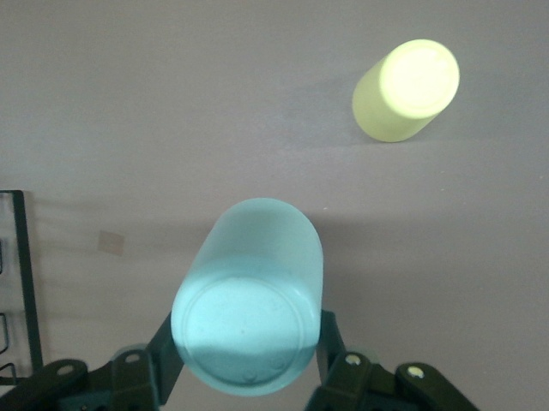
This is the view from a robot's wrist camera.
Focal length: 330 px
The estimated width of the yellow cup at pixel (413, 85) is 6cm.
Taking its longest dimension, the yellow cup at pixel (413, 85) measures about 10cm.
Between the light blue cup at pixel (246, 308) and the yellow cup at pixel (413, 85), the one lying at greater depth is the yellow cup.
